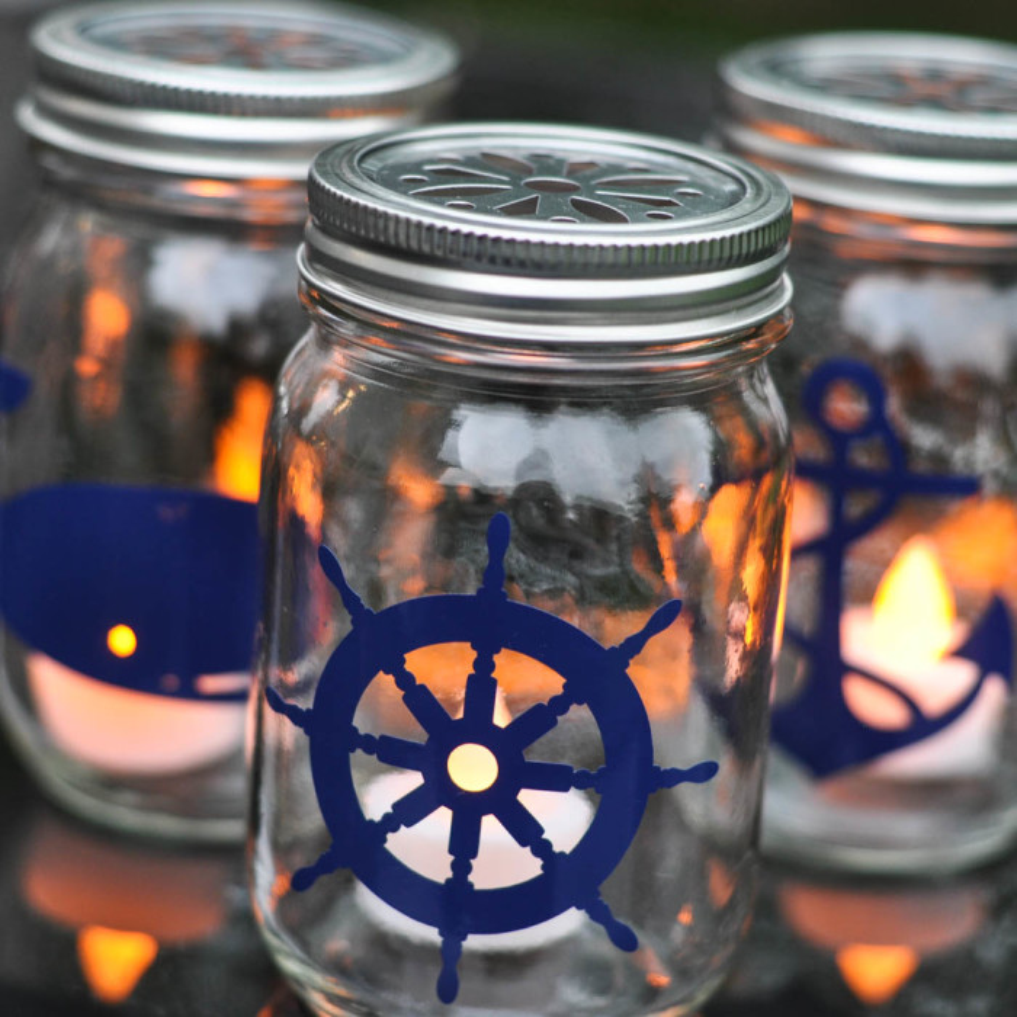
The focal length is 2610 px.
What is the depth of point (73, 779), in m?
0.470
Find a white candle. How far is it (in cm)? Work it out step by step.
Location: (487, 862)
Endpoints: (359, 885), (568, 850)
Span in the image = √((568 − 359)² + (885 − 850)²) = 212 px
Physical span ≈ 3.3 cm
Depth = focal length × physical span / span in the image = 2610 × 3.3 / 212 = 40.6 cm
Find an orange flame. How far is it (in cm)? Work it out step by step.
Location: (914, 606)
Endpoints: (911, 664), (917, 536)
Span in the image = √((917 − 911)² + (664 − 536)²) = 128 px
Physical span ≈ 2.3 cm
Depth = focal length × physical span / span in the image = 2610 × 2.3 / 128 = 46.9 cm
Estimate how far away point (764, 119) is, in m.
0.451
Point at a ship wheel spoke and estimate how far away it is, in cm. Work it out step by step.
Location: (391, 750)
Endpoints: (350, 738), (429, 762)
Span in the image = √((429 − 350)² + (762 − 738)²) = 83 px
Physical span ≈ 1.2 cm
Depth = focal length × physical span / span in the image = 2610 × 1.2 / 83 = 37.7 cm
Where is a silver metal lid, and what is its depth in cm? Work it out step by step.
Location: (549, 233)
Endpoints: (314, 220), (785, 246)
Span in the image = √((785 − 314)² + (246 − 220)²) = 472 px
Physical span ≈ 6.8 cm
Depth = focal length × physical span / span in the image = 2610 × 6.8 / 472 = 37.6 cm
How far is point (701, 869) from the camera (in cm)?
41.6
